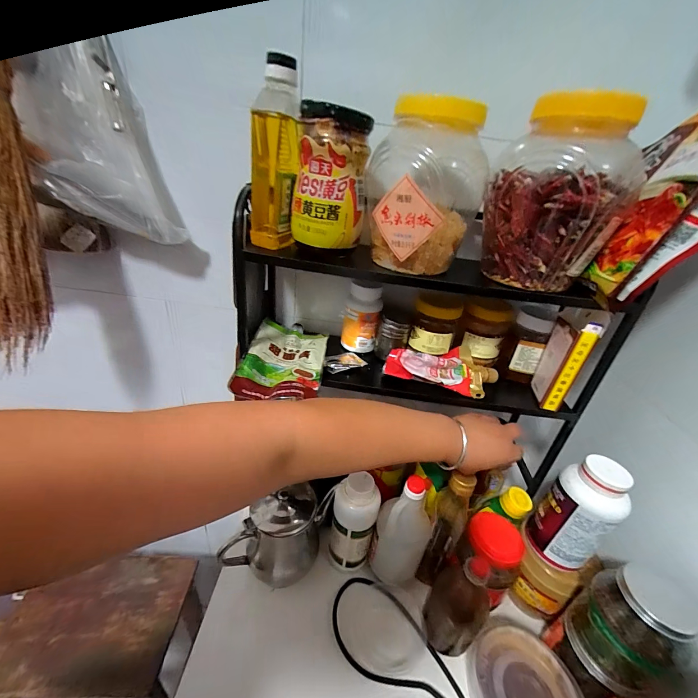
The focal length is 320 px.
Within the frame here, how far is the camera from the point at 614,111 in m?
0.313

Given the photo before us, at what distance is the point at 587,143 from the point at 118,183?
1.884 feet

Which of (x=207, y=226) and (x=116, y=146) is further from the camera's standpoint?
(x=207, y=226)

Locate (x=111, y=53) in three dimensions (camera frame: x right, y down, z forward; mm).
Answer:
(-310, -387, 418)

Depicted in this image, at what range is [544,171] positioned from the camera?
34.3 centimetres

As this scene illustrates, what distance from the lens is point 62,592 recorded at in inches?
29.40

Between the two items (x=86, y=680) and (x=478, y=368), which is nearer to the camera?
(x=478, y=368)

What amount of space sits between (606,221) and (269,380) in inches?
16.67

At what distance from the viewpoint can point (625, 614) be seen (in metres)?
0.383

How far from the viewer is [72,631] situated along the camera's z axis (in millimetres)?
694

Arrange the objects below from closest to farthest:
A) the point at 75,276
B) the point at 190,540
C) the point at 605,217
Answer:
the point at 605,217 < the point at 75,276 < the point at 190,540

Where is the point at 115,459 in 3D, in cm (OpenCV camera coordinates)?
(-14.2, 6.7, 19.5)

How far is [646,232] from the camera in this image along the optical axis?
0.338m

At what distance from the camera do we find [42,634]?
2.233ft

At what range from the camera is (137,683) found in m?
0.636

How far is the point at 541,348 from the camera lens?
47.2cm

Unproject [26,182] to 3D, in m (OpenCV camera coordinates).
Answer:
(-0.414, -0.214, 0.409)

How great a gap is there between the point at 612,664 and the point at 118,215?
851 millimetres

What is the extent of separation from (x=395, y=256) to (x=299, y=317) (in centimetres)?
25.2

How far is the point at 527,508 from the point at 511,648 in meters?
0.182

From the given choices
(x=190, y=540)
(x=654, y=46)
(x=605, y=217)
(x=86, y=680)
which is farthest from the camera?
(x=190, y=540)

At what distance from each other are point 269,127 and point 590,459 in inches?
23.42

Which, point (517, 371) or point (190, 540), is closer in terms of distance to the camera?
point (517, 371)
